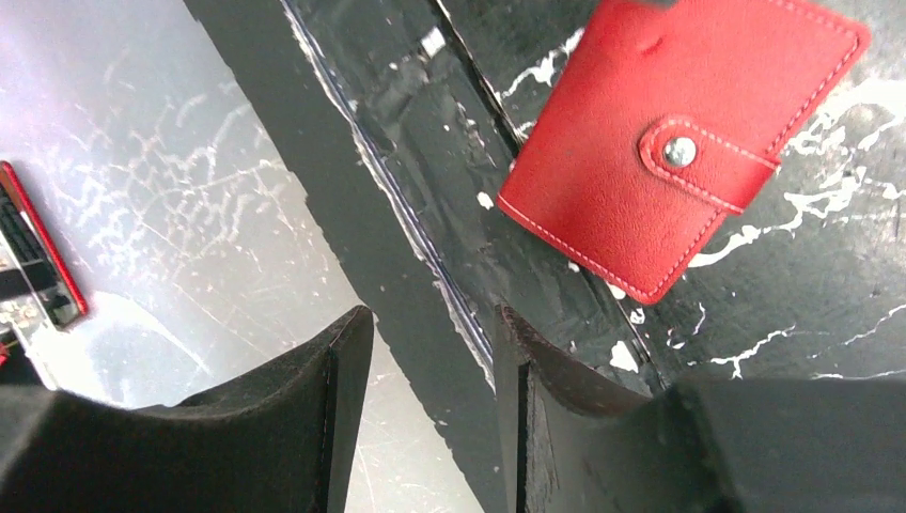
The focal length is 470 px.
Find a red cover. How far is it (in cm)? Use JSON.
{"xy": [715, 72], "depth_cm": 14.7}
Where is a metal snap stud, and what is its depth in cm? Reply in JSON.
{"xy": [681, 150], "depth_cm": 15.3}
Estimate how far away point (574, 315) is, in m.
0.211
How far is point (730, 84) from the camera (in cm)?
14.6
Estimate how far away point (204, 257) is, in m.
0.318
